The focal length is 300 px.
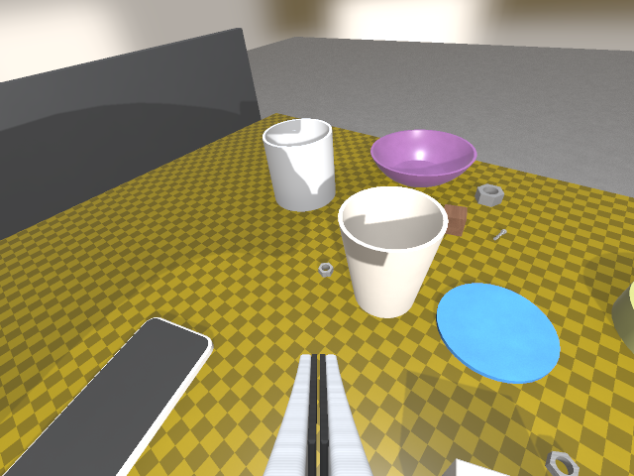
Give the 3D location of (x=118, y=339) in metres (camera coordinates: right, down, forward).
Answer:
(-0.174, 0.089, 0.265)

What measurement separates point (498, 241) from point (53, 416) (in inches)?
16.20

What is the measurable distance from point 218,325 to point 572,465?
25.5 cm

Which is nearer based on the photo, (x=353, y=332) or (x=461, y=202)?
(x=353, y=332)

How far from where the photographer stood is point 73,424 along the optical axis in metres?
0.208

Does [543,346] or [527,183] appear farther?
[527,183]

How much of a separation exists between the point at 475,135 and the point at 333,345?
6.966 ft

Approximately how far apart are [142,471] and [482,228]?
359 millimetres

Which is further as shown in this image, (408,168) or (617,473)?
(408,168)

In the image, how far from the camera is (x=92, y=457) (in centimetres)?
19.2

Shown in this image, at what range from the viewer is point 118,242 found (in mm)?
368

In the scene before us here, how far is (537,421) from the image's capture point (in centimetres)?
19.2

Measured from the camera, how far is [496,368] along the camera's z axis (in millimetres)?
215

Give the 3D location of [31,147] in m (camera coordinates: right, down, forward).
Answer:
(-0.411, -0.130, 0.434)

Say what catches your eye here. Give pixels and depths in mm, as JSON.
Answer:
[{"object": "nut", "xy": [565, 460], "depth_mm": 174}, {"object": "mug", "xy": [301, 165], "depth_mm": 339}, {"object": "phone", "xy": [120, 406], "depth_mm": 215}, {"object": "coaster", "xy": [497, 333], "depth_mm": 234}, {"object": "cup", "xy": [389, 227], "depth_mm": 264}, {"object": "cube", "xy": [456, 219], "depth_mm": 312}]

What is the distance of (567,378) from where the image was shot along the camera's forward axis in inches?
8.27

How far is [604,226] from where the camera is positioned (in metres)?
0.315

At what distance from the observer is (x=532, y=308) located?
248 millimetres
